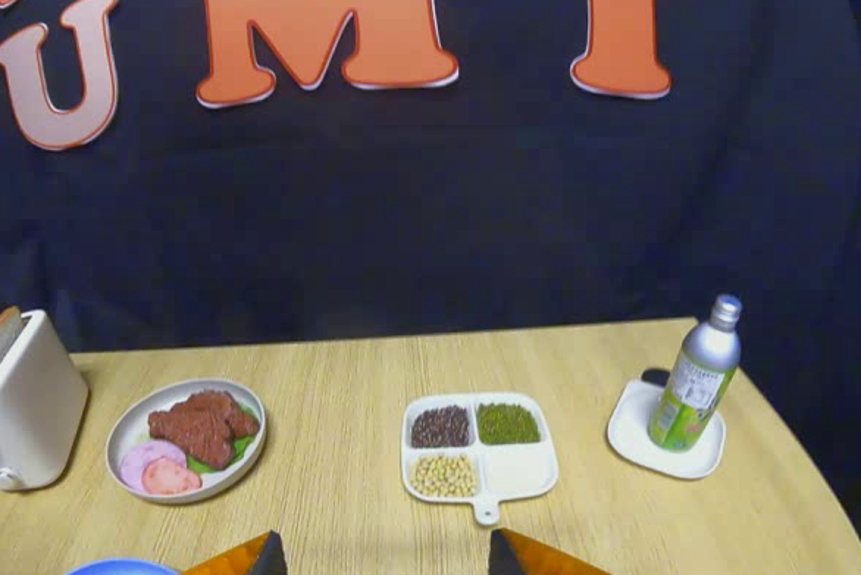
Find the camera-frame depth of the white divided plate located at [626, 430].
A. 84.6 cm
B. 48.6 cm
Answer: B
